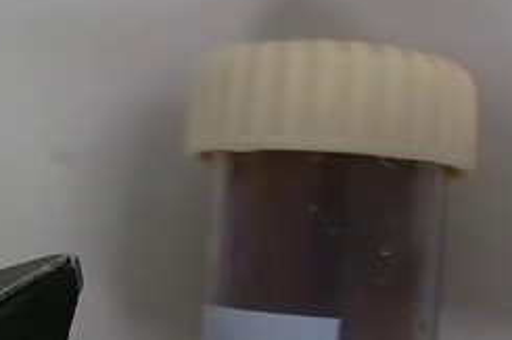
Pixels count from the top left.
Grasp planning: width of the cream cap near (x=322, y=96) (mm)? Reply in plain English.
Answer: The real-world width of the cream cap near (x=322, y=96) is close to 12 millimeters.
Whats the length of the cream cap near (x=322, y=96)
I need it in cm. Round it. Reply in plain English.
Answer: Measured along its longest side, the cream cap near (x=322, y=96) is about 3 centimeters.
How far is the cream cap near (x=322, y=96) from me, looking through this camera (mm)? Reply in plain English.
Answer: The z-distance from the camera to the cream cap near (x=322, y=96) is 90 millimeters.
